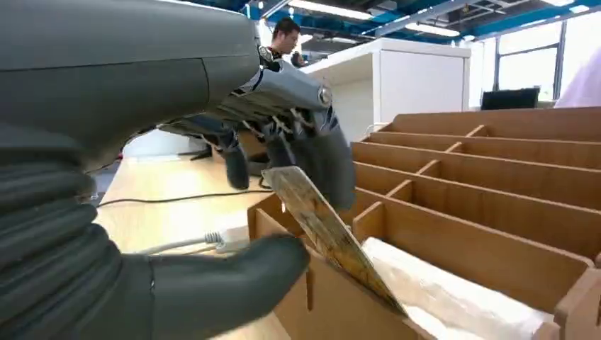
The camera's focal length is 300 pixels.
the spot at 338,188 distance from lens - 0.13 m
